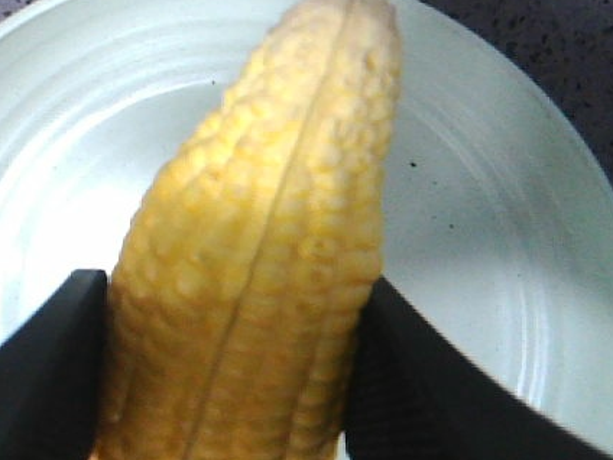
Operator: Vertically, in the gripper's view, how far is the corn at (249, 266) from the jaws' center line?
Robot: I'd say 2.1 cm up.
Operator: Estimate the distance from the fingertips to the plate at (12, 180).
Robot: It's 9.5 cm.
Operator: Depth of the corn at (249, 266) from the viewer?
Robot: I'd estimate 9.6 cm.
